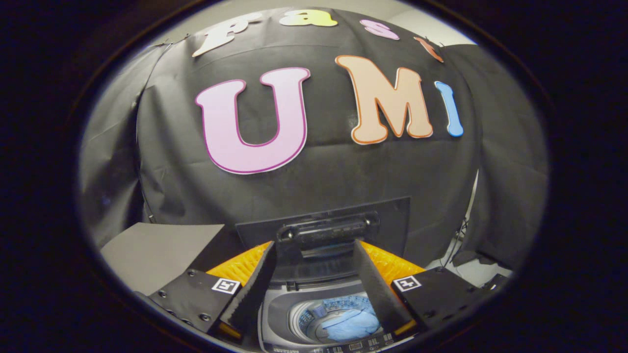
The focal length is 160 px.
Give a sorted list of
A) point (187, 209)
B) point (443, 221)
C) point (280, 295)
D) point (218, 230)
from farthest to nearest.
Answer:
point (443, 221) → point (187, 209) → point (280, 295) → point (218, 230)

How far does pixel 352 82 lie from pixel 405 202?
36.1 centimetres

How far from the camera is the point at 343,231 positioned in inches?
11.21

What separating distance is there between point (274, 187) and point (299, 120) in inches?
7.79

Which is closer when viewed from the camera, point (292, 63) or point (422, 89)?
point (292, 63)

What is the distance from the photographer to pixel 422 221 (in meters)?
0.52

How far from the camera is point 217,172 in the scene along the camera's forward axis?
0.36 meters

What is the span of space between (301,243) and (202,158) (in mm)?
343

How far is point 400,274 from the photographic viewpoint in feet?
0.26

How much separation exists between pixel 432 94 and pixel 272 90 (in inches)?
21.83

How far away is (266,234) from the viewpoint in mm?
281

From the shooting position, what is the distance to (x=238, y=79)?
29.6cm

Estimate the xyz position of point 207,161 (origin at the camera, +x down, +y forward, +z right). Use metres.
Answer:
(-0.065, 0.343, -0.286)

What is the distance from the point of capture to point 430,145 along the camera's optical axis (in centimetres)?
44.0

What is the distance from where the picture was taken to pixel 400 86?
1.147 ft

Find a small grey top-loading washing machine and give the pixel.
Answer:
[275,314]

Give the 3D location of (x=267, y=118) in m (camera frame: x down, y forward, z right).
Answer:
(-0.176, 0.344, -0.121)

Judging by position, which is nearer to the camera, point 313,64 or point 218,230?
point 218,230

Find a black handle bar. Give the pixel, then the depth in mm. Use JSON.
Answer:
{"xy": [327, 231], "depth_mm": 281}
